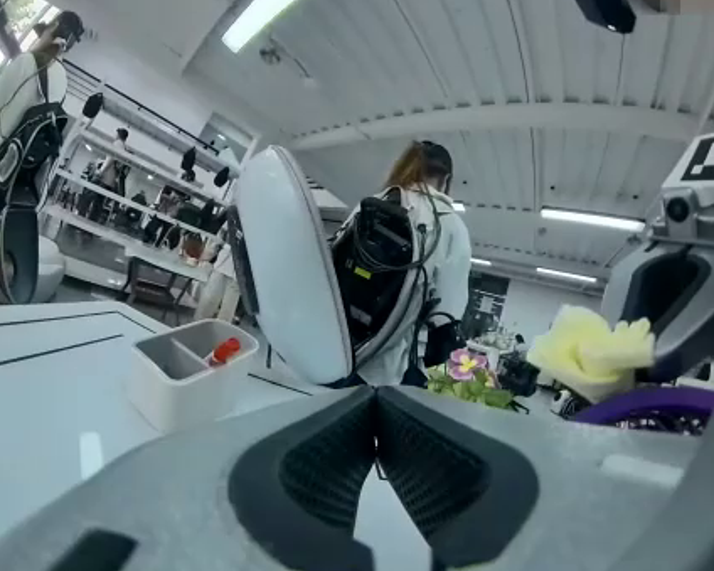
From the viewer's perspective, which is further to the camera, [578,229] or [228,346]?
[578,229]

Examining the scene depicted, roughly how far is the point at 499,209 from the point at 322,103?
9.780 feet

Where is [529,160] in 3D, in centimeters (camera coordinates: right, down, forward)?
(190.9, -135.2, 224.7)

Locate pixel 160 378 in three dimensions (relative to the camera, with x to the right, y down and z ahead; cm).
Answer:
(-18.0, 8.8, 20.1)

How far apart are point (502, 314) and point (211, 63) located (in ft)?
20.36

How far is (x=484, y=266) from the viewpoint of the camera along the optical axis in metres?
4.94

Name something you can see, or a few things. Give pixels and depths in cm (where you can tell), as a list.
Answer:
- fan [654,403]
- small white tray [181,351]: 27.2 cm
- tall white oval panel [293,266]

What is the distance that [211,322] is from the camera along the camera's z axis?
328 mm

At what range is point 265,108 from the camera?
9.633 ft

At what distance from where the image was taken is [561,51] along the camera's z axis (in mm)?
984

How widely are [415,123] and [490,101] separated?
0.78 m

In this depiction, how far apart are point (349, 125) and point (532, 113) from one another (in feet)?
6.94

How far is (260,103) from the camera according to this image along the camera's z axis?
2.85 meters

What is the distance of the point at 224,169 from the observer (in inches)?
100.60

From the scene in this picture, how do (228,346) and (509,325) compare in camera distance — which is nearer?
(228,346)

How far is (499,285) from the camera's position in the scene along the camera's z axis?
4.71 meters

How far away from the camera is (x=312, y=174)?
13.975 feet

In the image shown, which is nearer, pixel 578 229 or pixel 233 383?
pixel 233 383
